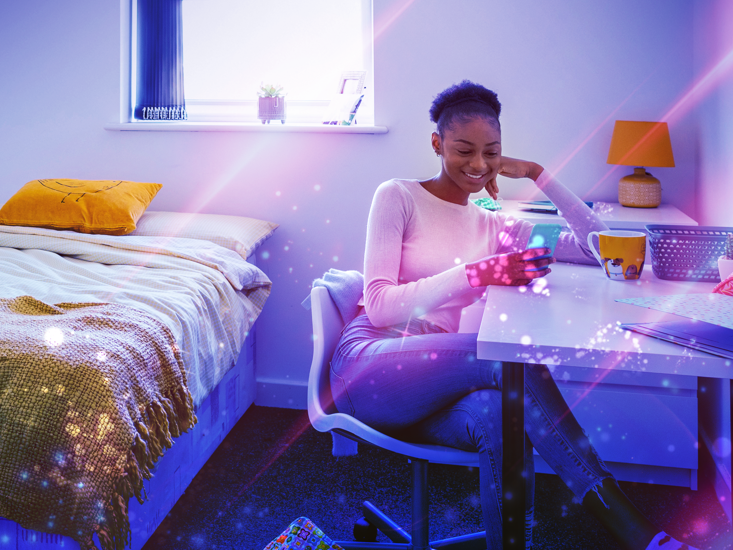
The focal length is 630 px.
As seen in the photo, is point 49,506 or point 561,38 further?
point 561,38

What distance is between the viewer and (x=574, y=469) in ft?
3.62

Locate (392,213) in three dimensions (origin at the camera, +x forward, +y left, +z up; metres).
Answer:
(1.52, -0.06, 0.15)

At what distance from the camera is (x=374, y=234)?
1502 millimetres

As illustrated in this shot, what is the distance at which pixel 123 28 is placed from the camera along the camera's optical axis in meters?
2.87

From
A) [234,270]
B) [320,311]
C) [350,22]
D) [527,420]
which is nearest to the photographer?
[527,420]

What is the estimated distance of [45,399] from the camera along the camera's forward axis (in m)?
1.28

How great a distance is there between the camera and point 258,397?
9.27ft

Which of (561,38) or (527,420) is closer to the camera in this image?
(527,420)

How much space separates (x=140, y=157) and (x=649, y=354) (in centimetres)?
255

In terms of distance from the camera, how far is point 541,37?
2451 millimetres

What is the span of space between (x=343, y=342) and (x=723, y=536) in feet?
4.02

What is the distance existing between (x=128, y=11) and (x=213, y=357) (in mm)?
1846

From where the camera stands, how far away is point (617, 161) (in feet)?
7.50

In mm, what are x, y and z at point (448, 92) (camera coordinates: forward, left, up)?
(1653, -216, 477)

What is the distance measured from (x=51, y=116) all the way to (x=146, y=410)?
2.07 m

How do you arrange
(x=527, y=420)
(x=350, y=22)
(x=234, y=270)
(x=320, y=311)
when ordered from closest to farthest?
(x=527, y=420) < (x=320, y=311) < (x=234, y=270) < (x=350, y=22)

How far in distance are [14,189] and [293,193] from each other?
1378mm

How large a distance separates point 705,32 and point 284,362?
2.10 meters

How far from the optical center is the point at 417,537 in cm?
156

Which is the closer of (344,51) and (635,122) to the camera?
(635,122)

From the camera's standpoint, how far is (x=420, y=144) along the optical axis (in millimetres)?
2596

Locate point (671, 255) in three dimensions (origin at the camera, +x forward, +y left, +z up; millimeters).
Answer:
(1370, -674, 42)
